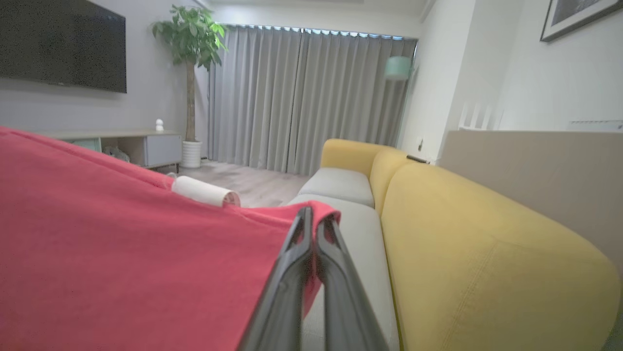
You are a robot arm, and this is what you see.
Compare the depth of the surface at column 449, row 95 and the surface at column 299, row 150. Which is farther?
The surface at column 299, row 150

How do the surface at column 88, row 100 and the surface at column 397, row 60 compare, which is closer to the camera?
The surface at column 88, row 100

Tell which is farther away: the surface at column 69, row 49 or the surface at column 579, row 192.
The surface at column 69, row 49

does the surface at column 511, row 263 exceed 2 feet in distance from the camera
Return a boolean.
False

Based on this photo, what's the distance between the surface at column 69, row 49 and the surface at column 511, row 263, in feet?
9.7 feet

